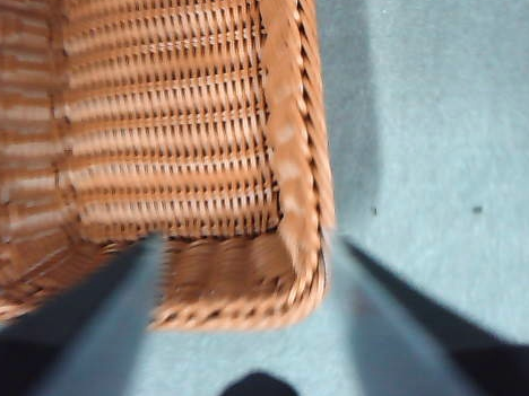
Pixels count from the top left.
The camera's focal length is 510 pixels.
Query: What is the projected distance from the fingertips to the basket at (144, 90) along the approach direction?
Result: Along the tool axis, the basket sits beyond the tool tip by 180 mm.
Query: How should I move, left or right, to get my gripper in line with the basket?
Result: Compared with the jaws, the basket is off to the left.
